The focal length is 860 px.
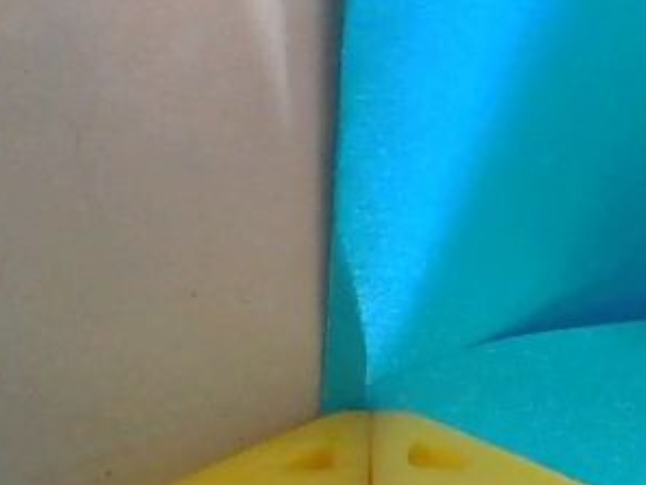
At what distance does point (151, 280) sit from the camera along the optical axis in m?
0.07

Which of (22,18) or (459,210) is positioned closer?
(22,18)

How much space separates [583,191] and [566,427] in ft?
0.11

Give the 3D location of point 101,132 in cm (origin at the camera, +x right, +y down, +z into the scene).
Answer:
(-1.7, -0.9, 6.7)

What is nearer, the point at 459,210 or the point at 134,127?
the point at 134,127

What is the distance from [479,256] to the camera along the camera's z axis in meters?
0.09

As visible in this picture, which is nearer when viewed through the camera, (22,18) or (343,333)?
(22,18)

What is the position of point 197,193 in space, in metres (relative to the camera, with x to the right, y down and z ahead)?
(-0.011, -0.004, 0.074)

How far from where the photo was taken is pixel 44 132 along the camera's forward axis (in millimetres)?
65

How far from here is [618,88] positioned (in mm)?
95

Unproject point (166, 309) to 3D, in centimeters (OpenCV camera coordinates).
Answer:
(-1.4, 0.6, 7.7)

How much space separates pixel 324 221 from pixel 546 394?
44 millimetres

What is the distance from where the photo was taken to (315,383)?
0.09m

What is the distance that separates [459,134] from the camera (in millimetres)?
85

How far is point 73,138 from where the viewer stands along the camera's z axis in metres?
0.07

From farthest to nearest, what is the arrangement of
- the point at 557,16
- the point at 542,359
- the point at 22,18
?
the point at 542,359, the point at 557,16, the point at 22,18

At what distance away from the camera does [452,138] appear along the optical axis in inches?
3.34

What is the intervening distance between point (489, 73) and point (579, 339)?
4.1 cm

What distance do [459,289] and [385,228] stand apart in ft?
0.05

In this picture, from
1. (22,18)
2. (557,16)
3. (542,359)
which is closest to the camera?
(22,18)

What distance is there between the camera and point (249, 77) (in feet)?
0.23

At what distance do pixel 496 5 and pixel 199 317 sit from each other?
41mm

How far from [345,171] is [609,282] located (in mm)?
46
